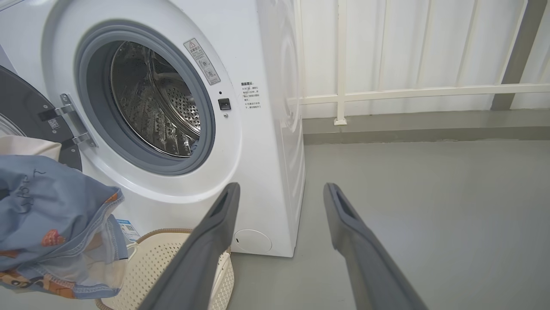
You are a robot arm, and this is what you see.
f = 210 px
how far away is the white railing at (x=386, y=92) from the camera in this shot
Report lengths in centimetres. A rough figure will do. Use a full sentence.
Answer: Looking through the camera, the white railing at (x=386, y=92) is about 100 centimeters away.
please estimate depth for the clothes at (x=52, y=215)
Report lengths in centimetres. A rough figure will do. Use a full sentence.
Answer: Relative to the camera, the clothes at (x=52, y=215) sits at a depth of 19 centimeters.
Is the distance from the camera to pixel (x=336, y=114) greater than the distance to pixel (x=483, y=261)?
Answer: Yes
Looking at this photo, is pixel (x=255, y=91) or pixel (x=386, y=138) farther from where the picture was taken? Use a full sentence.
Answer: Of pixel (x=255, y=91) and pixel (x=386, y=138), the more remote from the camera is pixel (x=386, y=138).
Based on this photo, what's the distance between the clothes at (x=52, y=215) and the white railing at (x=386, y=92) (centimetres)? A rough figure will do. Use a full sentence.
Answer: The white railing at (x=386, y=92) lies at a distance from the clothes at (x=52, y=215) of about 116 centimeters.
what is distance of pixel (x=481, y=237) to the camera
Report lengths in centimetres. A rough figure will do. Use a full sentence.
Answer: In camera coordinates, pixel (x=481, y=237) has a depth of 53 centimeters.
